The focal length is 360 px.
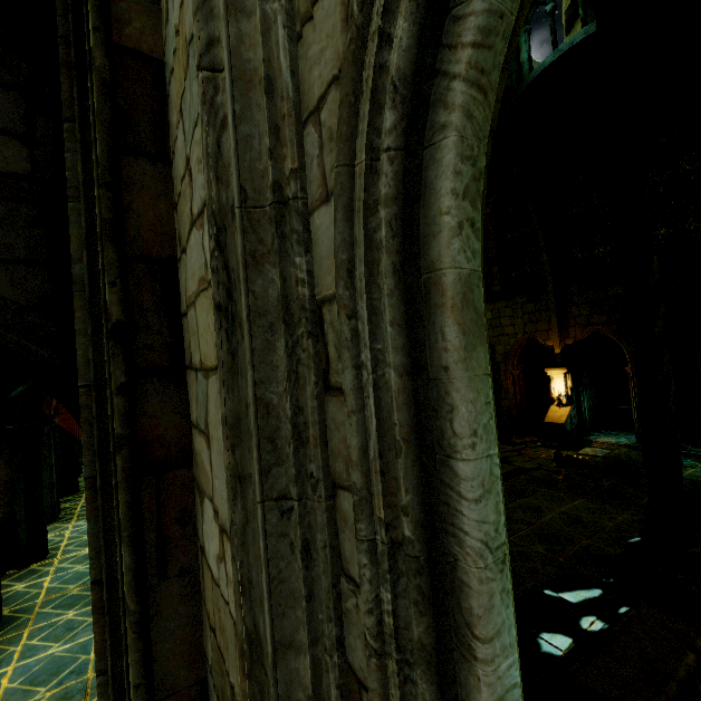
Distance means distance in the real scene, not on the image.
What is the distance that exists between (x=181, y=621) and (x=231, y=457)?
65.4 inches

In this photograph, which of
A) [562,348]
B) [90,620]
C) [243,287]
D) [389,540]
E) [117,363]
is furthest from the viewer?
[562,348]

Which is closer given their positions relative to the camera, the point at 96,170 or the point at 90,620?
the point at 96,170

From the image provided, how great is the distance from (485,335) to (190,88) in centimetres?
178

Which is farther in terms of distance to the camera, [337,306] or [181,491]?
[181,491]

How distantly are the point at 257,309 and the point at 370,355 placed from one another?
0.56 meters

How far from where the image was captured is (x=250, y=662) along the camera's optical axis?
1.34m

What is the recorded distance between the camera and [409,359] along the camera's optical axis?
1.02 meters

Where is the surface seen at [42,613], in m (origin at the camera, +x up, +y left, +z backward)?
(-4.81, 5.63, -6.56)

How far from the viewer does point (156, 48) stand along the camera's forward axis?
2.40 m

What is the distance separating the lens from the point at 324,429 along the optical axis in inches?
53.7

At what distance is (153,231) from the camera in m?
2.31

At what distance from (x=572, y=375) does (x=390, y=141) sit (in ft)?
57.9

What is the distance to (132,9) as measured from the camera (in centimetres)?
234

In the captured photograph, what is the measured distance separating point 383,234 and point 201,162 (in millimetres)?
1068

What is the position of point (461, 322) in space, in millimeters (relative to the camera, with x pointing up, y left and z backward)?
(81, -313, -1007)

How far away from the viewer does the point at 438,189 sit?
102 cm

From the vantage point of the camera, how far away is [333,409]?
4.34 ft

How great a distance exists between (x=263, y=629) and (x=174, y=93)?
2813 millimetres

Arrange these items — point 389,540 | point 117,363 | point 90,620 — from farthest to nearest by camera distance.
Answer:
point 90,620
point 117,363
point 389,540

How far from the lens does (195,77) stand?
1561mm

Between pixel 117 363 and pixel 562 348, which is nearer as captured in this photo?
pixel 117 363

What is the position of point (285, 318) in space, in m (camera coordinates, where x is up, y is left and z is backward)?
(0.12, 0.25, -1.39)
